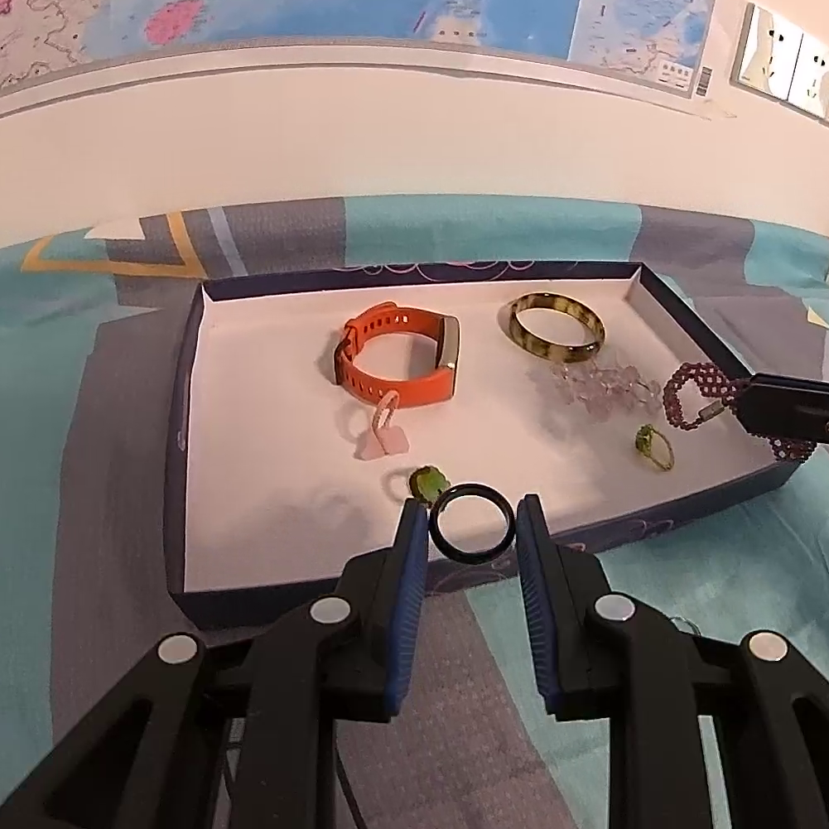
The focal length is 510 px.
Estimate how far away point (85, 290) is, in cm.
27.5
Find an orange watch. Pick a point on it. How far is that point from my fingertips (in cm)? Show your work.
Where the fingertips would meet: pixel (467, 516), depth ~ 13.1 cm
Orange watch: pixel (383, 319), depth ~ 27.5 cm
Ahead = object depth - fingertip depth = 27.5 - 13.1 = 14.4 cm
Right of the fingertips ~ -4.6 cm
Down from the fingertips ~ -7.0 cm
Straight-line distance = sqrt(ahead**2 + right**2 + down**2) = sqrt(14.4**2 + (-4.6)**2 + (-7.0)**2) = 16.7 cm
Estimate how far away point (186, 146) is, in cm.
26.9
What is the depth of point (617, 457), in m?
0.243
